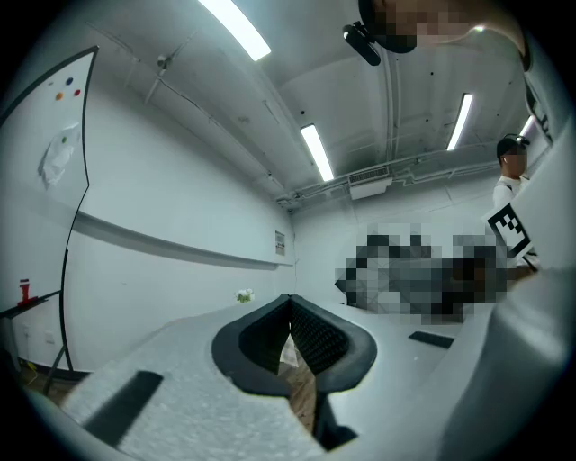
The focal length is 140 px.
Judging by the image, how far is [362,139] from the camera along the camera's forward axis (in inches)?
84.36

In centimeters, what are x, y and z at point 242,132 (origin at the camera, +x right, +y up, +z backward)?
(-74.8, 155.7, -189.2)

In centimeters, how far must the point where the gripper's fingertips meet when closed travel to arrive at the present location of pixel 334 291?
337.8

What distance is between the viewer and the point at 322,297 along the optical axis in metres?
3.020

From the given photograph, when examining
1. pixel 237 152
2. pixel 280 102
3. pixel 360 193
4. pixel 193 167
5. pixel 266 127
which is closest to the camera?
pixel 280 102

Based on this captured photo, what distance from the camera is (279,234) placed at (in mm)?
3241

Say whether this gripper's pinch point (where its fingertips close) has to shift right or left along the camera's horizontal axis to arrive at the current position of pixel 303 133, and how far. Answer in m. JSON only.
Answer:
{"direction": "right", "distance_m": 0.192}

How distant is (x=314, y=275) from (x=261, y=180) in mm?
2551

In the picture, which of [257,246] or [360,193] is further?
[360,193]

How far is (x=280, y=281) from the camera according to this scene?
298.5 cm

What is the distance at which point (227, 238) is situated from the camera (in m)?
1.875

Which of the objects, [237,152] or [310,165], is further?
[310,165]

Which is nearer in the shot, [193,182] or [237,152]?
[193,182]

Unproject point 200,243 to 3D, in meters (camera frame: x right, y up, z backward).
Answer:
(-1.073, -0.193, -1.480)

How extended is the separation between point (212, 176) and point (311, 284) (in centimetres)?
312.9

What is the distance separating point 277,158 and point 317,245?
2.280 m

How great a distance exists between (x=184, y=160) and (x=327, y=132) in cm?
229.7

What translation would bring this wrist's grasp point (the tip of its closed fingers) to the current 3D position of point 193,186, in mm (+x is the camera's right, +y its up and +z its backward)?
(-1241, 585, -1397)

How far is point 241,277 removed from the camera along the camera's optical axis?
2.122 metres

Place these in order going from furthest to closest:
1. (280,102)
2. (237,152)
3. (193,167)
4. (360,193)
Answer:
(360,193)
(237,152)
(193,167)
(280,102)

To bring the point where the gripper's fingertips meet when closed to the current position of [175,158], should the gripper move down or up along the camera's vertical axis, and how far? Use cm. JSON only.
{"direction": "up", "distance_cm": 91.7}

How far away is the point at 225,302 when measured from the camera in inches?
67.93

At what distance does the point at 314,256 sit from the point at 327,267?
0.441 meters

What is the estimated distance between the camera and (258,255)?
2.419m

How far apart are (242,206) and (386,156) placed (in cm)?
316.4

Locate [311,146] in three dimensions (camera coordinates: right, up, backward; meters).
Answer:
(0.332, 1.152, -1.733)

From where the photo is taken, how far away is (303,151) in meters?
2.253
